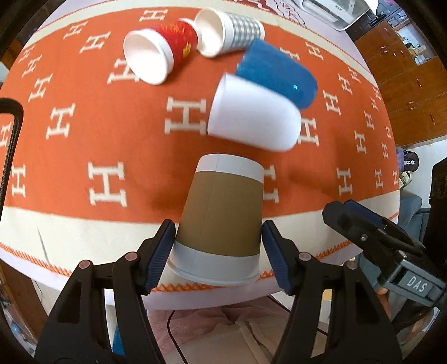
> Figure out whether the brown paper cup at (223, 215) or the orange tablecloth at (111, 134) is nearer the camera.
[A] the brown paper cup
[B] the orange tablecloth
[A] the brown paper cup
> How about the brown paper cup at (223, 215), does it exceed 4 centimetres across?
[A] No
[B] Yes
[B] Yes
